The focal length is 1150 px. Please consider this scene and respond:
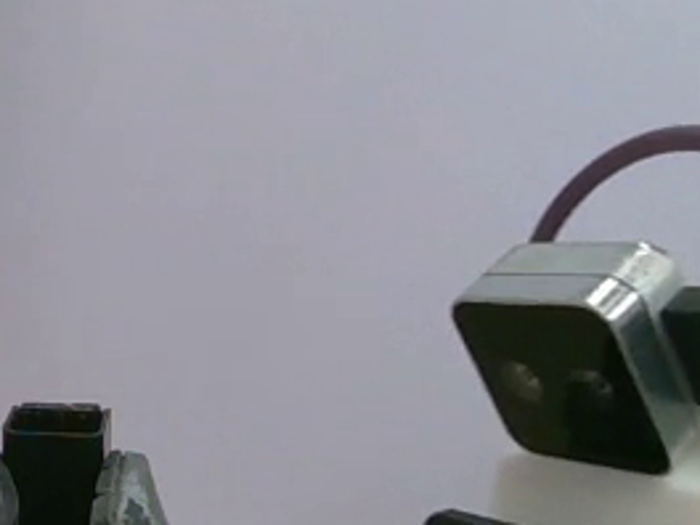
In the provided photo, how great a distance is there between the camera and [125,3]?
708mm

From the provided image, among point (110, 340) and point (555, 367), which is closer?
point (555, 367)

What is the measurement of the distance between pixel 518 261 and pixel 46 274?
50.7 centimetres

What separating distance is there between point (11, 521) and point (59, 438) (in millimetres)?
19

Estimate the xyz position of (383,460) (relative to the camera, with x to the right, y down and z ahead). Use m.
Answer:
(0.016, 0.117, 0.691)

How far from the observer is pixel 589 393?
0.769 ft

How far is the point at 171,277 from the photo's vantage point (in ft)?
2.302

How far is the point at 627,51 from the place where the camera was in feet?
2.288

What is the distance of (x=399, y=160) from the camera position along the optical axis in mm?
696

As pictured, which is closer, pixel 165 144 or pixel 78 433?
pixel 78 433

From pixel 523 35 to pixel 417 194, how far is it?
0.110 metres

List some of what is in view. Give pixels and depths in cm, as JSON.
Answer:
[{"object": "black cap", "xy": [57, 433], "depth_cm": 12.9}]

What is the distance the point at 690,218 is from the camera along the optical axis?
0.687m

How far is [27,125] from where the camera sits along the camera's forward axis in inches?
27.97

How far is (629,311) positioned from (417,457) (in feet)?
1.565

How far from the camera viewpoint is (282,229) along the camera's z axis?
699 millimetres

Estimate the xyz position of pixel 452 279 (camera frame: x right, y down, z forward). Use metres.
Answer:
(0.055, 0.010, 0.693)
